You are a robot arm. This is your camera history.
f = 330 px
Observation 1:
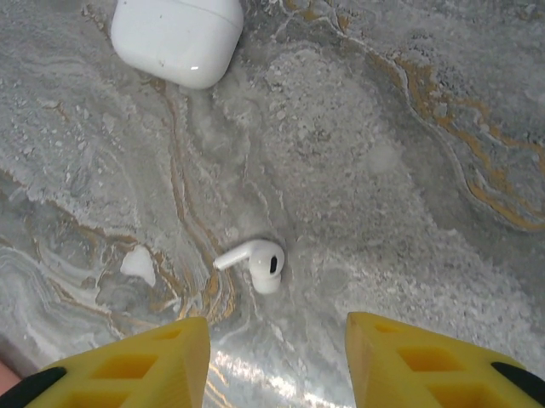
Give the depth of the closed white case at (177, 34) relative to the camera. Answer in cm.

13.9

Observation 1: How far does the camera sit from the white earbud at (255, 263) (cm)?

13.7

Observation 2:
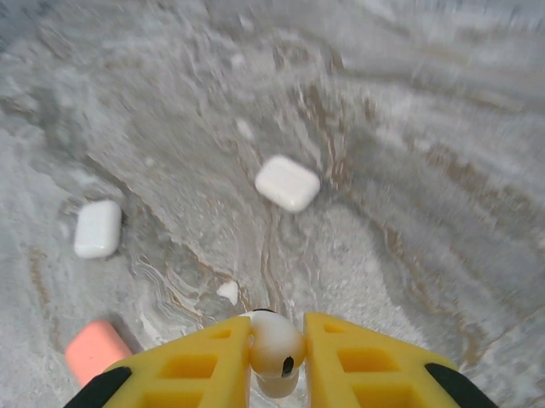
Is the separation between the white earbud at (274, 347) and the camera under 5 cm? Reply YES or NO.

NO

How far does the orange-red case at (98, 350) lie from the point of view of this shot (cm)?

27.6

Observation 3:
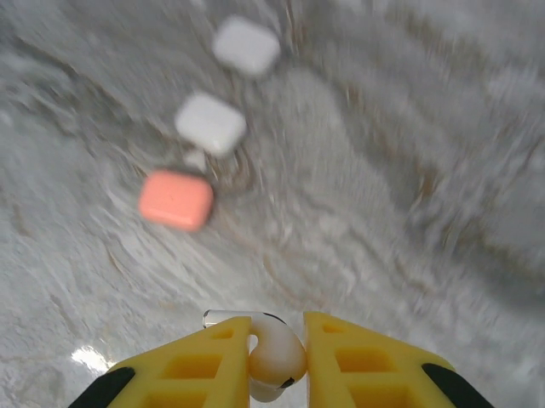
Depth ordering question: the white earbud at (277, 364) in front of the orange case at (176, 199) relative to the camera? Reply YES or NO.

YES

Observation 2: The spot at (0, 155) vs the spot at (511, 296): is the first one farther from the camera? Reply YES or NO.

YES

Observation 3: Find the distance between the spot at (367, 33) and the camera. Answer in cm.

31.4

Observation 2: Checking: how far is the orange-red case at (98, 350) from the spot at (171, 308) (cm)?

6.6

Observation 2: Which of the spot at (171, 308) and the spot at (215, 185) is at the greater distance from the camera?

spot at (215, 185)

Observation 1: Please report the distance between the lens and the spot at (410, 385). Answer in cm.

5.7

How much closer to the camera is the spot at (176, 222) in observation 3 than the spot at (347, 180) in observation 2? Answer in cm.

6.1

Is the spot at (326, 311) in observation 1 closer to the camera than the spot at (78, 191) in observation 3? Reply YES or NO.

YES

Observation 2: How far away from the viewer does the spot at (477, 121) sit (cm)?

32.8

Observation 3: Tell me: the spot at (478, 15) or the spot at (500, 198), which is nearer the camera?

spot at (500, 198)

